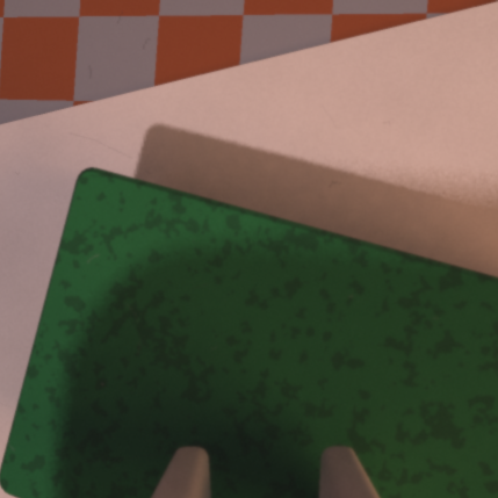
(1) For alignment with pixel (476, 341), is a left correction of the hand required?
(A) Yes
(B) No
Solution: (B) No
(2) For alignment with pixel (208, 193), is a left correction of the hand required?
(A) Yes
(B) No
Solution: (A) Yes
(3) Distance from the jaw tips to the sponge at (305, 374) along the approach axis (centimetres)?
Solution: 1.2 centimetres
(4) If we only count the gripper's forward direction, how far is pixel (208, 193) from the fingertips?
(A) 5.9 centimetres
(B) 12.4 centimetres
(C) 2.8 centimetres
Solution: (A) 5.9 centimetres
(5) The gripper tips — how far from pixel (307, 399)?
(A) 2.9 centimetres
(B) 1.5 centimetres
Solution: (B) 1.5 centimetres
